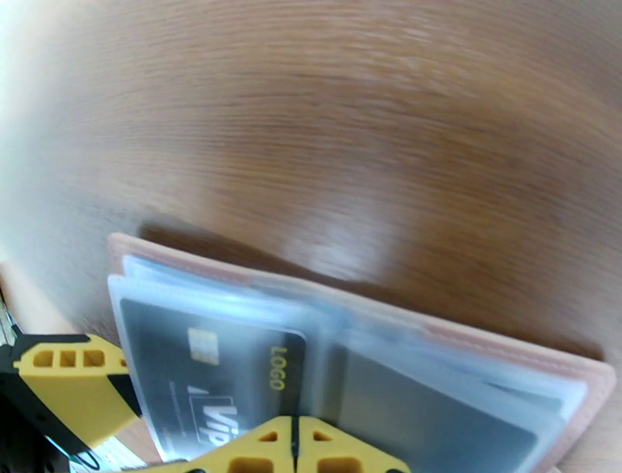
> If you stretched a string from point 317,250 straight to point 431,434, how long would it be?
Straight line: 58 mm.
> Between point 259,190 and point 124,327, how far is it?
About 61 mm apart.
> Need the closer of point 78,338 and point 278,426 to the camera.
It looks like point 278,426 is nearer.
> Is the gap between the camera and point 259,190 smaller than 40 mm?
nope
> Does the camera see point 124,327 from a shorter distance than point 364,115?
nope
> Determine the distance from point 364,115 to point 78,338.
It's about 130 mm.
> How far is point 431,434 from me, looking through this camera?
73 mm.
